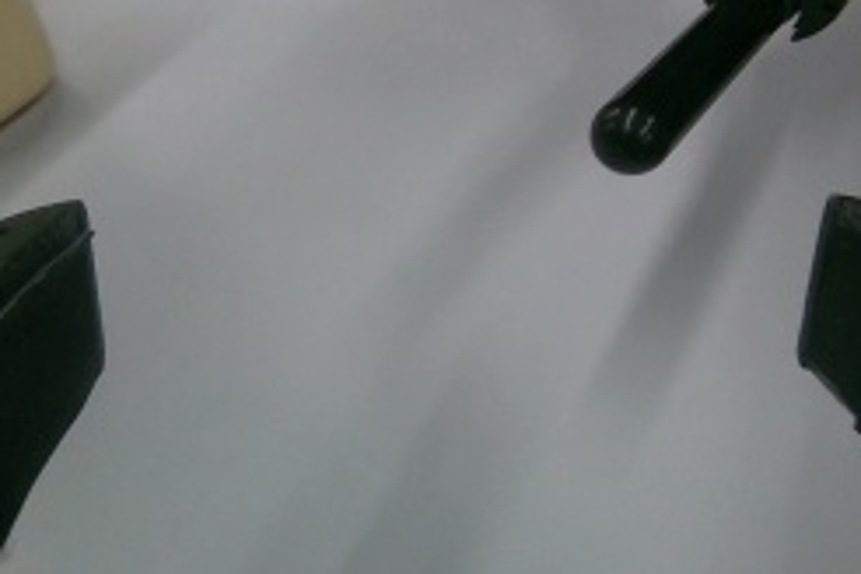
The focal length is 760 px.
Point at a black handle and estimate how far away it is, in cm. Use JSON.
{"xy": [638, 127], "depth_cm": 15.0}
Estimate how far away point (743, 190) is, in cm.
23.1
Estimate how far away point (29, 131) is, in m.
0.259
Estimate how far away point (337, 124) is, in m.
0.256
